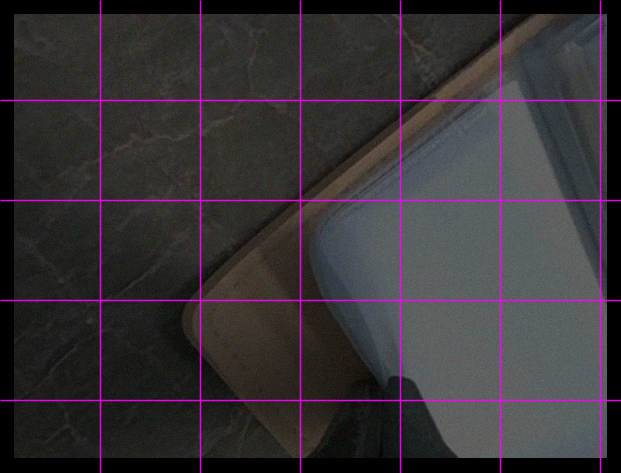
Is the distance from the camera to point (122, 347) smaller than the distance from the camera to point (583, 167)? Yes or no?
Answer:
yes
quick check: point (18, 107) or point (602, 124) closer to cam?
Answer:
point (18, 107)
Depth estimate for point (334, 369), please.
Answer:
14.6 centimetres
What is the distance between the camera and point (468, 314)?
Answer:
15.3 centimetres
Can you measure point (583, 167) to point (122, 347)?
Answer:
9.1 centimetres
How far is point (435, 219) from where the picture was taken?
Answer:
14.5 centimetres
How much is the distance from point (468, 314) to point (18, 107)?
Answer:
8.6 centimetres
